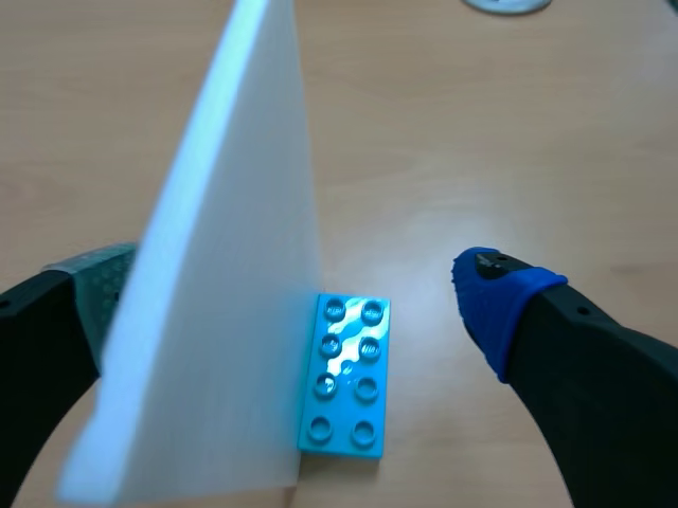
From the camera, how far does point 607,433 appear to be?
0.231 ft

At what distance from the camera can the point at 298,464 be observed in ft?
0.57

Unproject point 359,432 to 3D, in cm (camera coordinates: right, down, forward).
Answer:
(0.5, 7.2, 16.4)

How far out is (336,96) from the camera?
0.31 meters

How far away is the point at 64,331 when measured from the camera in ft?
0.29

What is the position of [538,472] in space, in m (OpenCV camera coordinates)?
(0.083, 0.095, 0.177)

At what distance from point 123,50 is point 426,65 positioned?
0.25m

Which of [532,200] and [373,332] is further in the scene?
[532,200]

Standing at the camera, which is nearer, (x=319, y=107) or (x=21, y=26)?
(x=319, y=107)

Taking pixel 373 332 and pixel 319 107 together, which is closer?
pixel 373 332

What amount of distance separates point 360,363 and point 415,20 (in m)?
0.32

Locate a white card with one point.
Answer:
[212,316]

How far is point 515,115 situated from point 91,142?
0.983 ft

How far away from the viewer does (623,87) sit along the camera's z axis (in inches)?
12.25

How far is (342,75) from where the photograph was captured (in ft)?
1.06

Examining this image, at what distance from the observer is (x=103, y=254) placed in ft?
0.34

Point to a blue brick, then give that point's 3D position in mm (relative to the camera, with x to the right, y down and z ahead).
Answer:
[343, 376], at (-1, 52, 174)

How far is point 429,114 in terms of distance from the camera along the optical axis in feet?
0.97

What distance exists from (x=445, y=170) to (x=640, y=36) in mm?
238
